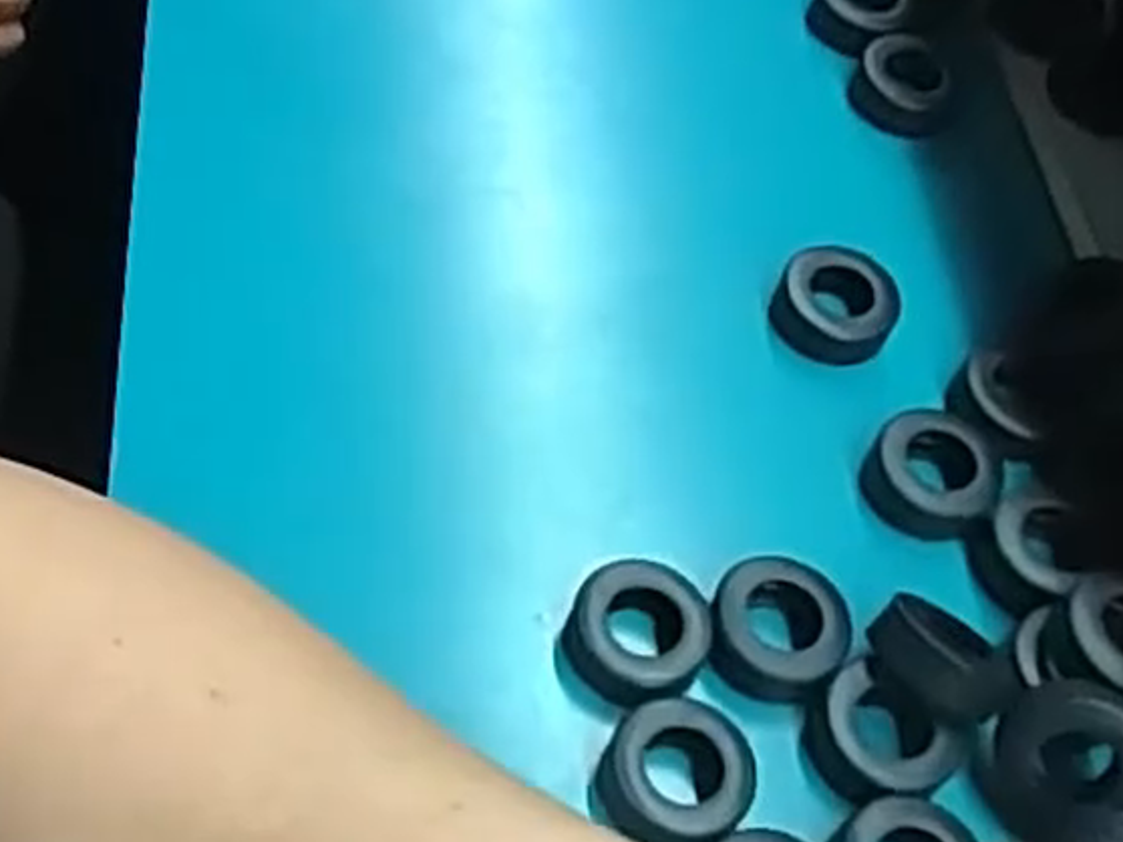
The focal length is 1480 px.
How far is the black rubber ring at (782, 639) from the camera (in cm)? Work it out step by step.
Edges: (782, 556), (782, 702)
Actual size ≈ 3.9 cm
Apparent size = 702 - 556 = 146 px
Depth = focal length × actual size / apparent size = 1480 × 3.9 / 146 = 39.5 cm
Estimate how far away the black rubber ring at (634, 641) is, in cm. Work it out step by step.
Edges: (559, 636), (712, 635)
Actual size ≈ 4.1 cm
Apparent size = √((712 - 559)² + (636 - 635)²) = 153 px
Depth = focal length × actual size / apparent size = 1480 × 4.1 / 153 = 39.7 cm
